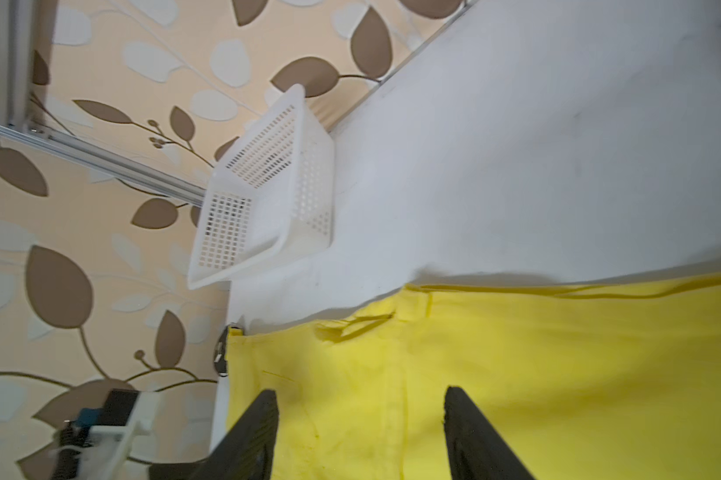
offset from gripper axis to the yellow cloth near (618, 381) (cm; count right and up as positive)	(17.2, -8.1)
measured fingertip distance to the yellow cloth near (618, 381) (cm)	20.3
